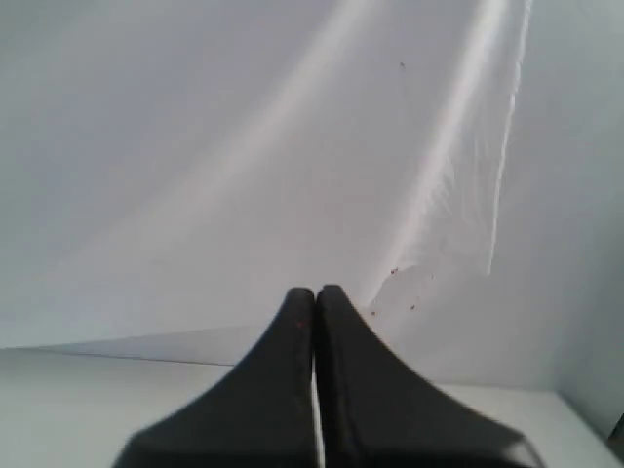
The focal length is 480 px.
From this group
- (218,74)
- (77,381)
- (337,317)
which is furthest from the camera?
(77,381)

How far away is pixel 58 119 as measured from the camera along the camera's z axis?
1.598 ft

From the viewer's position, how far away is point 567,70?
58.8 cm

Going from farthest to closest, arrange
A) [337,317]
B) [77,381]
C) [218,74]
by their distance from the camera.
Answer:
1. [77,381]
2. [218,74]
3. [337,317]

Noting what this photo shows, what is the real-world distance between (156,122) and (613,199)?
0.63 m

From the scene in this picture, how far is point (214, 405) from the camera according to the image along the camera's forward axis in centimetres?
6.8

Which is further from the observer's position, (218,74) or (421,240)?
(421,240)

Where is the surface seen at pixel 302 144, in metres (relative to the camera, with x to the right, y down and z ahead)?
(-0.008, -0.077, 0.545)

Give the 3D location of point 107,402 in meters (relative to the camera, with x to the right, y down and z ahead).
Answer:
(-0.245, 0.229, 0.586)

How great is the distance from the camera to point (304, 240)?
0.58 metres

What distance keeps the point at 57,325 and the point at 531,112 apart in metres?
0.63

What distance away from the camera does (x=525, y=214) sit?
0.67 meters

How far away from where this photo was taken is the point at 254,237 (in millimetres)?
571

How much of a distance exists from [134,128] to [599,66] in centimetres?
55.2

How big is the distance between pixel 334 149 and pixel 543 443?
558mm

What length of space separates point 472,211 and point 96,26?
0.49 meters

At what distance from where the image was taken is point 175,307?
59.0 cm

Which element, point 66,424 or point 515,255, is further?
point 515,255

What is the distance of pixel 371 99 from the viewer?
1.782ft

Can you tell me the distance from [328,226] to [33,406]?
394 millimetres

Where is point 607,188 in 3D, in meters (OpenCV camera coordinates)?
(0.417, -0.033, 0.679)

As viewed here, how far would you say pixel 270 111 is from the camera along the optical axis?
525mm
